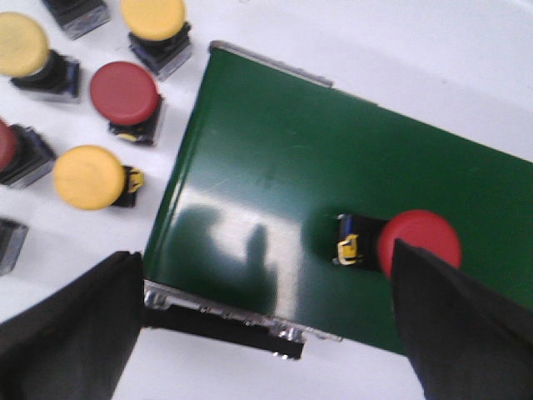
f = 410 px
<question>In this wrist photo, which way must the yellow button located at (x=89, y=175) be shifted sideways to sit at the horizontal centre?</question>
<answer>right</answer>
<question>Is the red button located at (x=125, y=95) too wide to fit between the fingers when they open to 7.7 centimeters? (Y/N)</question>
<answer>N</answer>
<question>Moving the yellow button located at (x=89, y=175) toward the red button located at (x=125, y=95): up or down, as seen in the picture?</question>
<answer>up</answer>
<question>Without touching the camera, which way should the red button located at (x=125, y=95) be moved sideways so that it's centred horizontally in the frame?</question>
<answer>right</answer>
